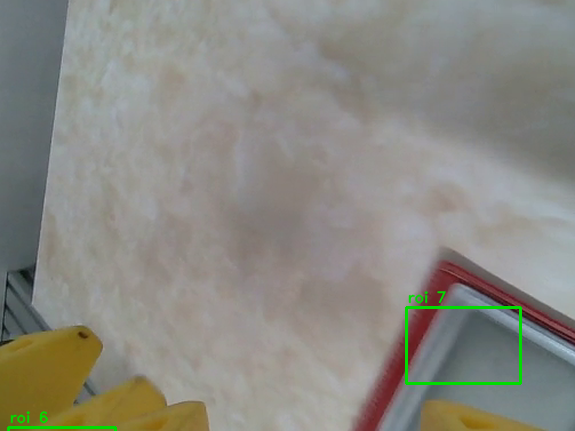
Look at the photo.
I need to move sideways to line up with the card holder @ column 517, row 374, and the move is 0.079 m right.
